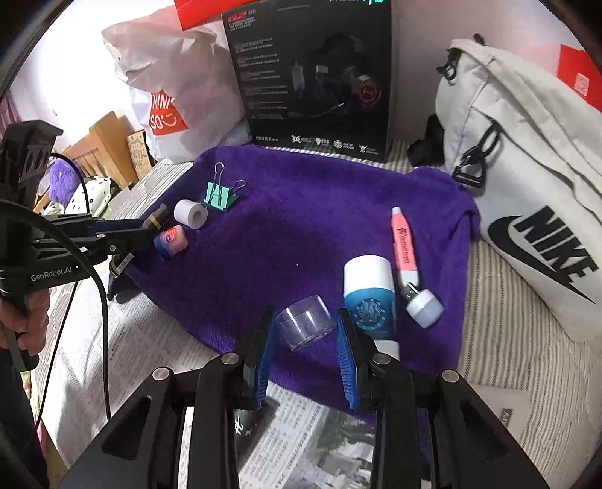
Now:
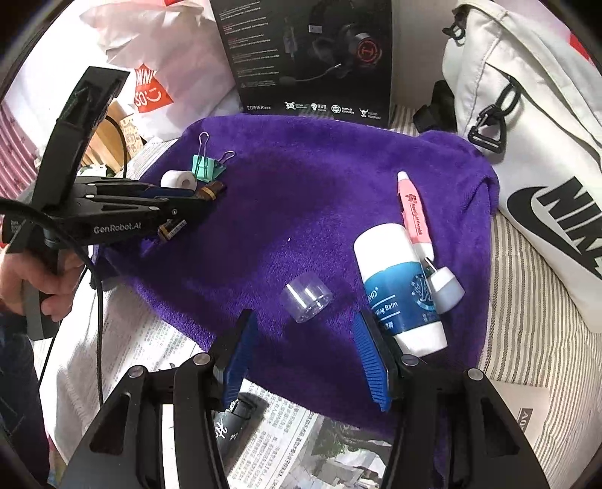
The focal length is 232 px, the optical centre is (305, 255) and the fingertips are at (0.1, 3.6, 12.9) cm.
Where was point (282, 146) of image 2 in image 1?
[289, 179]
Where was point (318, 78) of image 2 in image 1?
[323, 115]
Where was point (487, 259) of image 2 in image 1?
[465, 280]
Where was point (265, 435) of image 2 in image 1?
[275, 431]
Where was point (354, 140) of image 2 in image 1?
[352, 176]
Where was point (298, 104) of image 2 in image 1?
[304, 138]
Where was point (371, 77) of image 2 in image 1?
[371, 116]
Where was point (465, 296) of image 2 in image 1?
[445, 312]
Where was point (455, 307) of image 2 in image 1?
[436, 321]
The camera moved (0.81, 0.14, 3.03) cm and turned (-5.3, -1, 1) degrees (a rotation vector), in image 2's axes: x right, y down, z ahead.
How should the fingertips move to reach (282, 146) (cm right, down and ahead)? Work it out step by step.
Same point in image 1: (289, 179)
Lens distortion: small
Without the rotation = (289, 179) rotated by (5.3, 1, -1) degrees = (291, 155)
Disparity in x = 291 - 282 = 9 px, too small to triangulate
Estimated depth ~ 22.4 cm
Right of the camera ~ -2.4 cm
Down from the camera ~ -11.5 cm
From the fingertips = (right, down, depth) - fingertips = (-2.4, -11.5, 22.4) - (0.1, 3.6, 12.9) = (-2.5, -15.1, 9.5) cm
Between the fingers? no
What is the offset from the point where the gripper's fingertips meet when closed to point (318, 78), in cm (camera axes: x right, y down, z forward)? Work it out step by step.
Same point in image 1: (323, 115)
Lens distortion: too large to triangulate
Estimated depth ~ 21.0 cm
Right of the camera ~ 1.5 cm
Down from the camera ~ -20.6 cm
From the fingertips = (right, down, depth) - fingertips = (1.5, -20.6, 21.0) - (0.1, 3.6, 12.9) = (1.4, -24.2, 8.1) cm
Between the fingers? no
